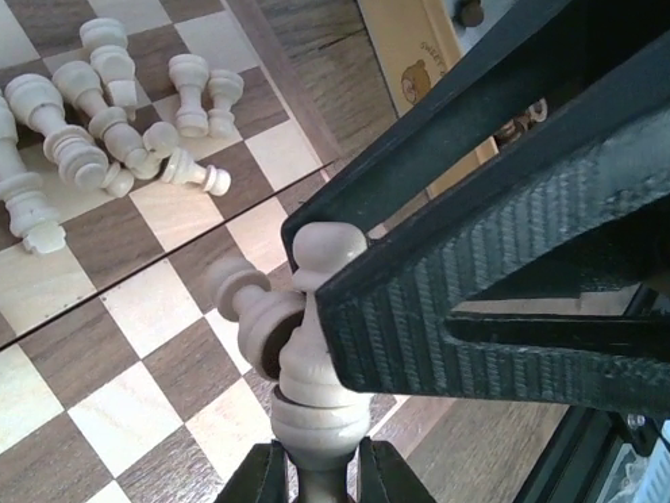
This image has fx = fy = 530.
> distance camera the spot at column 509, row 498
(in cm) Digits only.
33
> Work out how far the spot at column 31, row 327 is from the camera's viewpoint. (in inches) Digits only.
7
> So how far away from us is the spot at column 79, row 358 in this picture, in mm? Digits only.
183
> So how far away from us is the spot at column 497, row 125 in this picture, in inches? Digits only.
4
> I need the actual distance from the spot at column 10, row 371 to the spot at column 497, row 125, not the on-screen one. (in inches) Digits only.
7
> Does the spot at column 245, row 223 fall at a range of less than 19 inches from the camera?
yes
